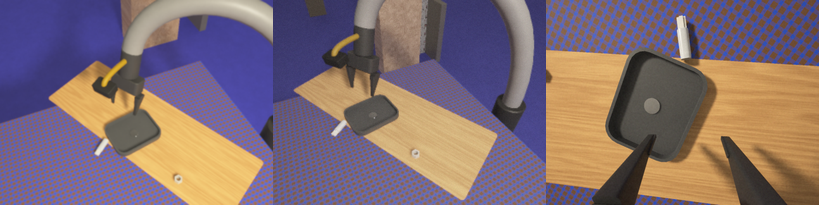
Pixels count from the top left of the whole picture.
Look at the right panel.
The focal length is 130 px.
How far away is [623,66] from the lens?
18.8cm

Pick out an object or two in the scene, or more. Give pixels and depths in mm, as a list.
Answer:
- tray [670,95]: 186 mm
- coin [652,105]: 188 mm
- plug [683,39]: 162 mm

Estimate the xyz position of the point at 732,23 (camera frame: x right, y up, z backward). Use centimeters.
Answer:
(6.7, 10.7, -17.0)

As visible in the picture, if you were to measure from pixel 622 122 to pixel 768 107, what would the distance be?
220mm

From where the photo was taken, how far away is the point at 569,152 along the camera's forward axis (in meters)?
0.215

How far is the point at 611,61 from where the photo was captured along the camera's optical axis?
0.617ft

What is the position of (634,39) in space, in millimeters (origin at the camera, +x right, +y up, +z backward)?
(-70, 92, -182)

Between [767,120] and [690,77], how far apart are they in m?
0.129

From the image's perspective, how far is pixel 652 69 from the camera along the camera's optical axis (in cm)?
18.2

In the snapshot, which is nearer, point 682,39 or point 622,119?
point 682,39

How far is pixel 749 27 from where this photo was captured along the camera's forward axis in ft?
0.554

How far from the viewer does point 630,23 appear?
17.9 cm

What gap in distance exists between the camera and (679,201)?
0.214 metres

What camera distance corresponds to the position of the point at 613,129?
0.199 m

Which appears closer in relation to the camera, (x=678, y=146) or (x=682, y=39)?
(x=682, y=39)

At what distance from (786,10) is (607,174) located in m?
0.364

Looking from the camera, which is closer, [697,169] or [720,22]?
[720,22]

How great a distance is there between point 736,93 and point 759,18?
0.335 feet
